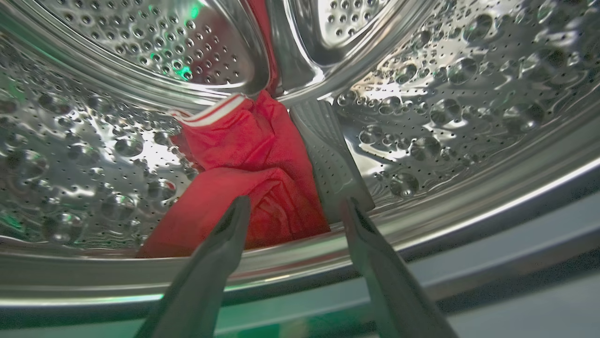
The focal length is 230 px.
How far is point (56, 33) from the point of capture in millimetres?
218
